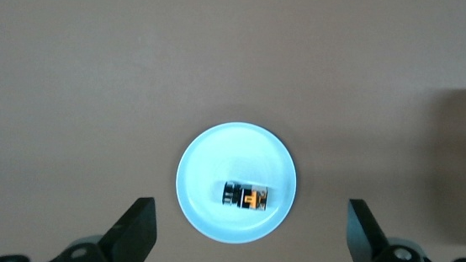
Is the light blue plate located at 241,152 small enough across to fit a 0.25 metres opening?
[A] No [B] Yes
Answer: [B] Yes
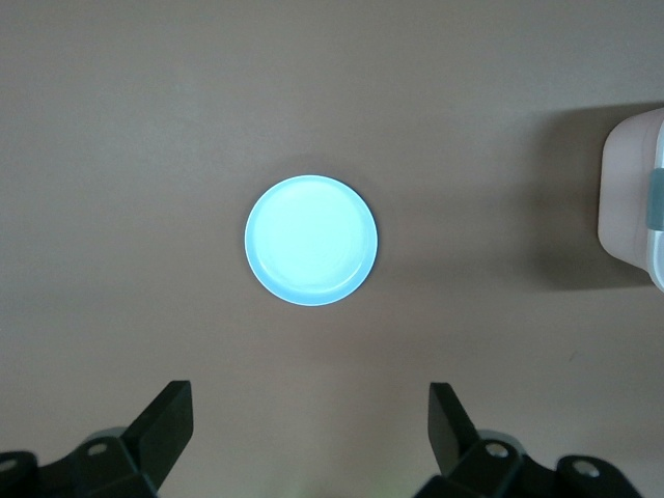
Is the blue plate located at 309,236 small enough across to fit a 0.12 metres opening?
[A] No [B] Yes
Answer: [A] No
